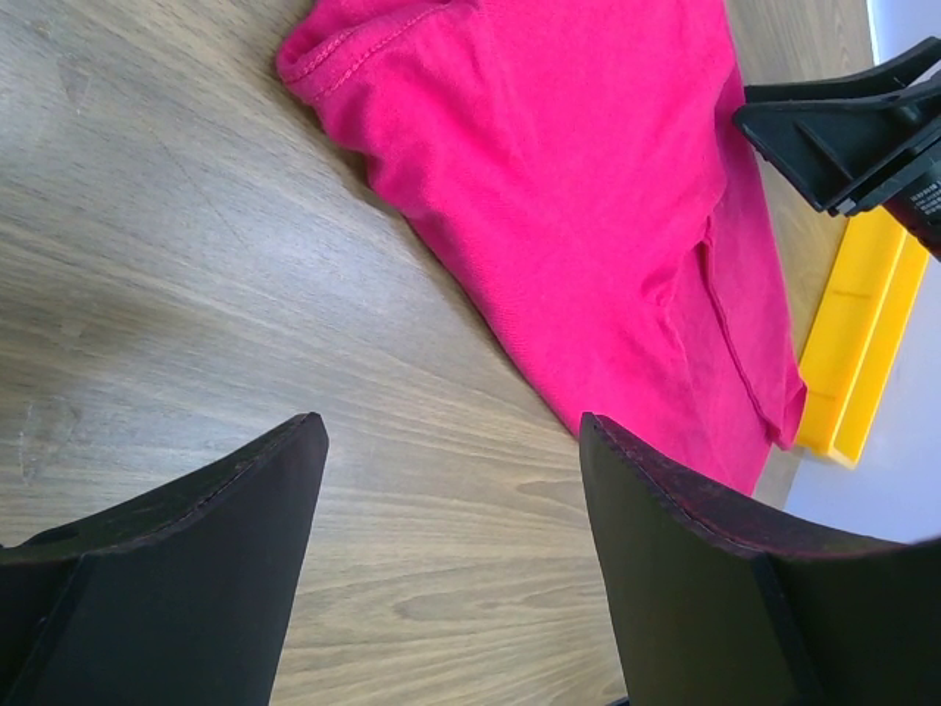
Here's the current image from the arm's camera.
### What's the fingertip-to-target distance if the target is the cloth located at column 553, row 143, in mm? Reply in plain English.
The cloth located at column 553, row 143 sits 164 mm from the gripper's fingertips.

